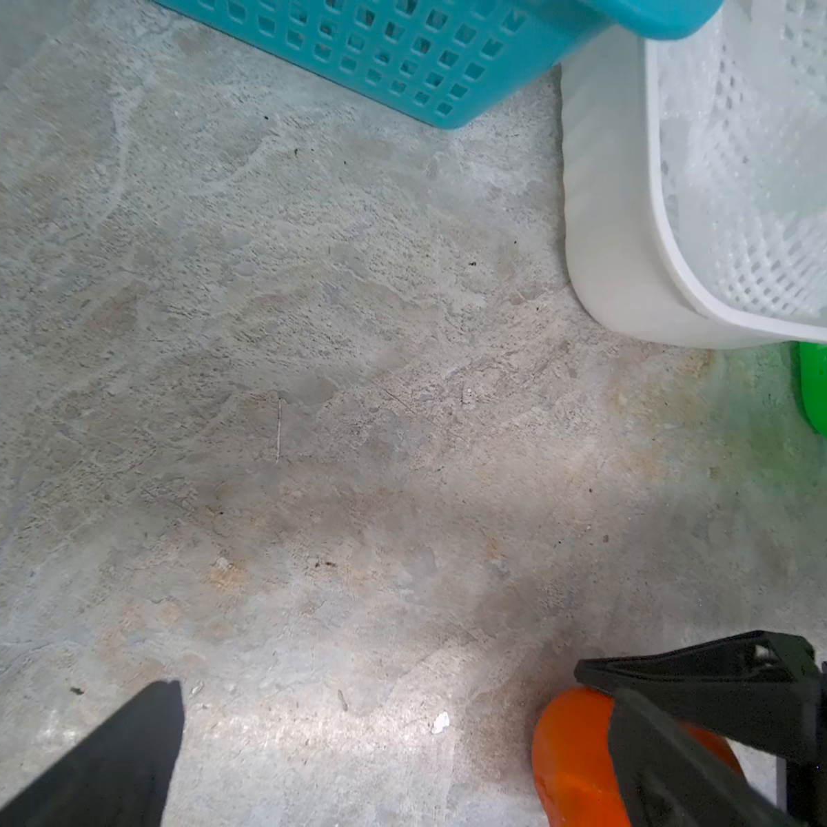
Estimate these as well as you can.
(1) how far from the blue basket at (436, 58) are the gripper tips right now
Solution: 19.2cm.
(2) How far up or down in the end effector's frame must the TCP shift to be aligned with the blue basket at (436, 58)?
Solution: Up: 12.6cm.
